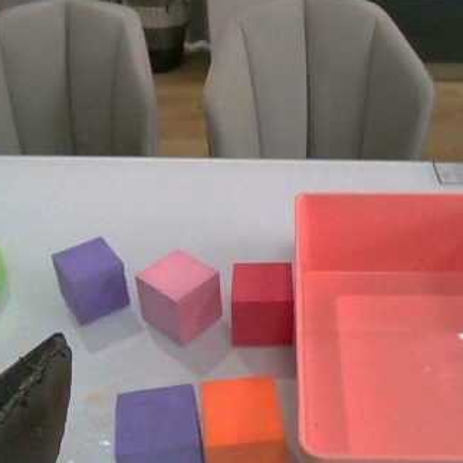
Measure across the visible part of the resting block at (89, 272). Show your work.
True size: about 7.8 cm
Endpoints: (79, 245), (106, 313)
Apparent size = sqrt((106 - 79)^2 + (313 - 245)^2) = 73 px
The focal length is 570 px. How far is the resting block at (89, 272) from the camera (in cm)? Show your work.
Depth = focal length * true size / apparent size = 570 * 7.8 / 73 = 60.9 cm
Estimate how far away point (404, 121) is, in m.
1.13
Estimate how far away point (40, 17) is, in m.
1.16
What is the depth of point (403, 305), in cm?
62.4
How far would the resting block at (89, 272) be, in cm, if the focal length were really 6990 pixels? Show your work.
Depth = focal length * true size / apparent size = 6990 * 7.8 / 73 = 746.9 cm
